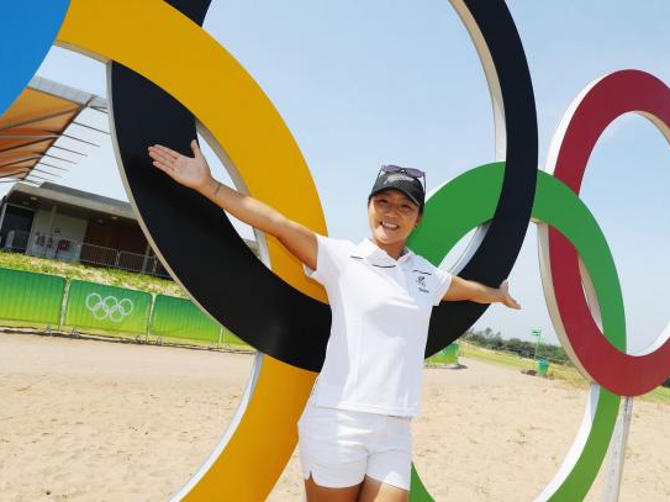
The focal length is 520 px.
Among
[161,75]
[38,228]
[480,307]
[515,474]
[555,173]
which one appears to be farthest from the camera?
[38,228]

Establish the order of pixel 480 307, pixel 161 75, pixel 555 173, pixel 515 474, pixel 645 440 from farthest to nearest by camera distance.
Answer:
pixel 645 440 → pixel 515 474 → pixel 555 173 → pixel 480 307 → pixel 161 75

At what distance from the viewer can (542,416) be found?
11.3 metres

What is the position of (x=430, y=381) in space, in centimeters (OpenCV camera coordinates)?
(283, 390, 1534)

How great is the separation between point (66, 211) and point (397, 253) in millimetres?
24667

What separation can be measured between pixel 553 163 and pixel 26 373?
7.91m

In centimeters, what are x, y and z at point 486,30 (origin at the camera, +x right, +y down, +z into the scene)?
(91, -133, 309)

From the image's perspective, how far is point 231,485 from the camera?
220 cm

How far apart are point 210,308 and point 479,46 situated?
7.48ft

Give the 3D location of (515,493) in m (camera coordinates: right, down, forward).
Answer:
(2.00, 2.69, 5.68)

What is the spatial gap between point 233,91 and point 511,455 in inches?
278

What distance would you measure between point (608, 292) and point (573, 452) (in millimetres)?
1358

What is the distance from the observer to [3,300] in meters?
11.0

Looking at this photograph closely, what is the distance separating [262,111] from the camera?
227 centimetres

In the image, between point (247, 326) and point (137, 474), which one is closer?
point (247, 326)

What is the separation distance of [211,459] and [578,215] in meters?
3.25

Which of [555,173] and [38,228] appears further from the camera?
[38,228]

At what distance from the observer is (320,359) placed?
245 cm

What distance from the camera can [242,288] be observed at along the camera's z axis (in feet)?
7.05

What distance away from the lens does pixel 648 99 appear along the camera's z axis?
4737mm

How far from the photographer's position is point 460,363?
27.2 metres

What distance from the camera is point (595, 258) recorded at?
13.8 ft

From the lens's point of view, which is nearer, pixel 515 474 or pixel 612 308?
pixel 612 308
